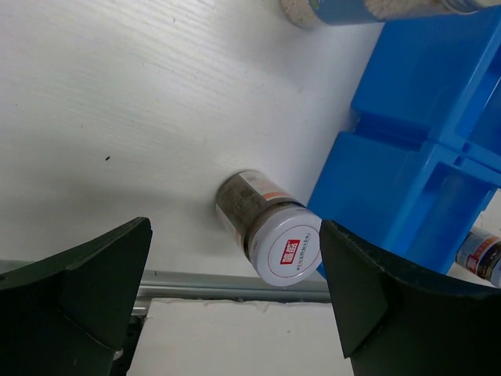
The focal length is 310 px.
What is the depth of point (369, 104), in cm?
28.3
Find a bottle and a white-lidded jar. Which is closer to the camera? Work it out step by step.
Bottle: at (479, 254), depth ≈ 41.9 cm
White-lidded jar: at (274, 229), depth ≈ 20.8 cm
Compare the depths: 20.8 < 41.9
Closer to the camera: white-lidded jar
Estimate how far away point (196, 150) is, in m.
0.264
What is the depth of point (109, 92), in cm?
22.1
